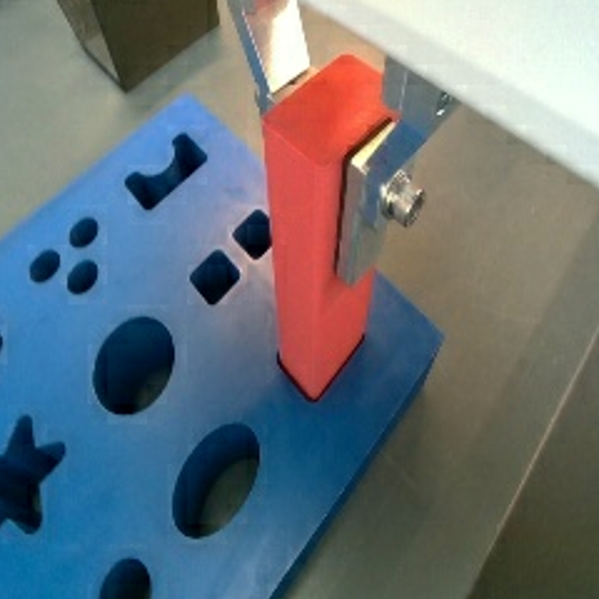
Q: Point (462, 163) vs point (325, 375), which is nearer the lens?
A: point (325, 375)
Q: So how far away from us is point (218, 28) in this picture?
A: 41.3 centimeters
Q: From where the camera sits, does point (310, 51) lie nearer than point (265, 33)?
A: no
Q: Tell me: point (542, 233) or point (452, 66), which is nearer the camera?
A: point (452, 66)
